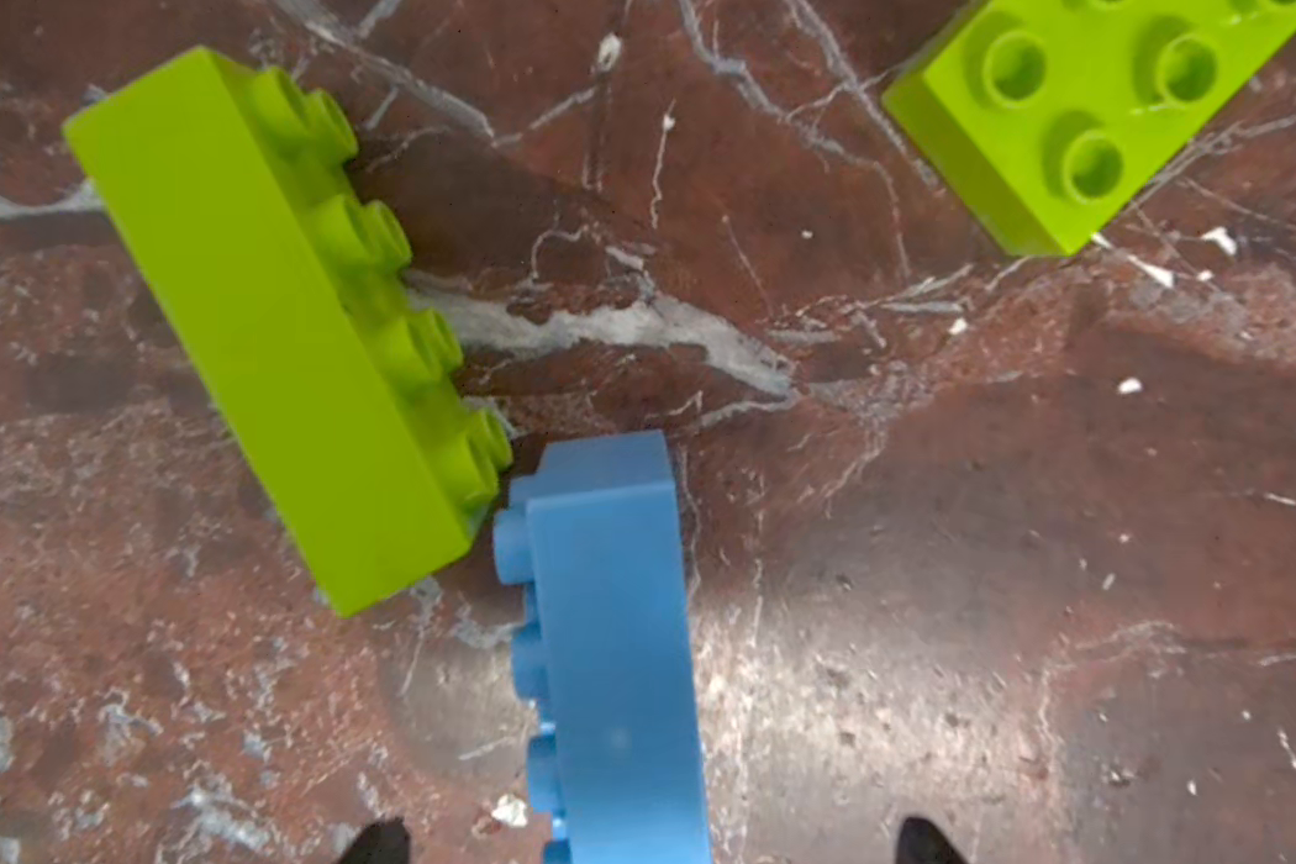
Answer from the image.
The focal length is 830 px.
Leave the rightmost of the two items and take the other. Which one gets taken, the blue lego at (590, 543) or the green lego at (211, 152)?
The green lego.
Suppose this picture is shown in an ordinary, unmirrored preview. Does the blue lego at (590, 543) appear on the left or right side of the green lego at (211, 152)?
Right.
